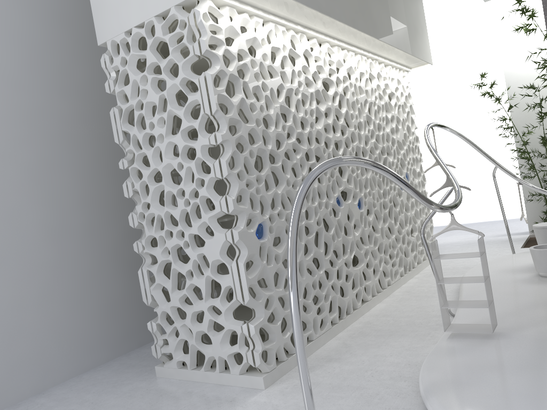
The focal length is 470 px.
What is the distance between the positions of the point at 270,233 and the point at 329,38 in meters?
2.58

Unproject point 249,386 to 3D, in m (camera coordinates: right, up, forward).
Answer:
(-0.19, -1.45, 3.79)

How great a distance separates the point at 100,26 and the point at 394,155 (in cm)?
426

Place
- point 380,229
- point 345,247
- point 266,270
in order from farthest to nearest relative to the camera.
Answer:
point 380,229
point 345,247
point 266,270

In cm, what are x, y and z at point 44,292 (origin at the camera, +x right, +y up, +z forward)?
(-227, -86, 468)

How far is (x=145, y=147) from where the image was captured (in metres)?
4.16

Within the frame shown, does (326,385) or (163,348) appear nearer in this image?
(326,385)

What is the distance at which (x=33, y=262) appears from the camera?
463cm

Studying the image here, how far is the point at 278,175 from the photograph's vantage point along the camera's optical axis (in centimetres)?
431

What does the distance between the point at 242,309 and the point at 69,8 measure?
385 cm

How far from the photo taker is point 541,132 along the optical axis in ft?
27.2

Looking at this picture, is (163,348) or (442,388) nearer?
(442,388)

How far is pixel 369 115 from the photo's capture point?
20.2 feet

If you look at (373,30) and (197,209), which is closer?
(197,209)

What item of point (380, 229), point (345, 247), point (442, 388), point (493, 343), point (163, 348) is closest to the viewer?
point (442, 388)

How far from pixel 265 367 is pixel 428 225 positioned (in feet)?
15.7

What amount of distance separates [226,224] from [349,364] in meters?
1.89

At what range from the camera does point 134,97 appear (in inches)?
165

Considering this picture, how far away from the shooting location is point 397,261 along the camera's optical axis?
249 inches

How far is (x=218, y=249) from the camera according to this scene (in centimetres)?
381

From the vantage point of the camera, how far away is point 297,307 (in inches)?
106

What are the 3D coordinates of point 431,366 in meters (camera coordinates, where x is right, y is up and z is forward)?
(1.09, -1.11, 3.25)

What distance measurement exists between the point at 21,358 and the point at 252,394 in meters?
2.33
